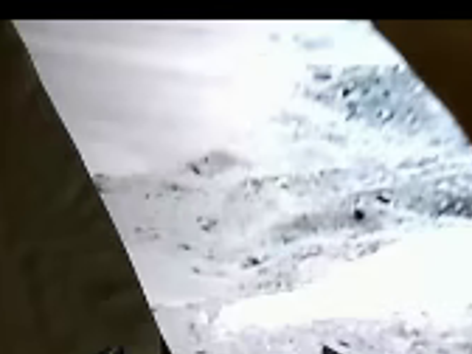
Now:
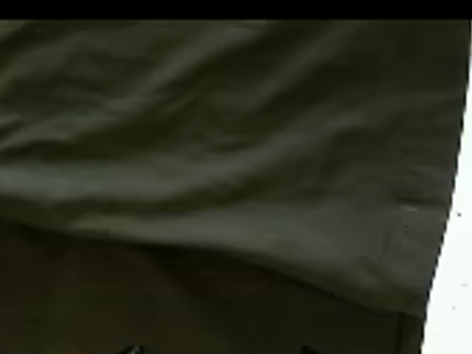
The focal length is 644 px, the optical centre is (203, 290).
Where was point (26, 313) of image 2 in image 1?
out of view
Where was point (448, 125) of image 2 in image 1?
[126, 283]
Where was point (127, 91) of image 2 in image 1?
out of view
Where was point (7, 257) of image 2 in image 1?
out of view
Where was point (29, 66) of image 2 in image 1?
out of view
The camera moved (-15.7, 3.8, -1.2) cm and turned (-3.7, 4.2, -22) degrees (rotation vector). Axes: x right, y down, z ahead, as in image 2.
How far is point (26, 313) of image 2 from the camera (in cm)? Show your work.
Match in image 1: out of view, so can't triangulate
Depth ≈ 38.6 cm
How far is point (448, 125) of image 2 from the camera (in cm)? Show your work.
Match in image 1: (126, 283)
Lens distortion: small
With the camera's turn undone = (126, 283) rotated by (3.7, -4.2, 22) degrees = (95, 204)
Parallax in x = 95 - 448 = -353 px
Pixels from centre = 95 - 203 = -108 px
Depth = (focal length × move right - pixels from centre × move ahead) / parallax = (644 × (-15.7) - (-108) × (-1.2)) / (-353) = (-10110.8 - 129.6) / (-353) = -10240.4 / (-353) = 29.0 cm
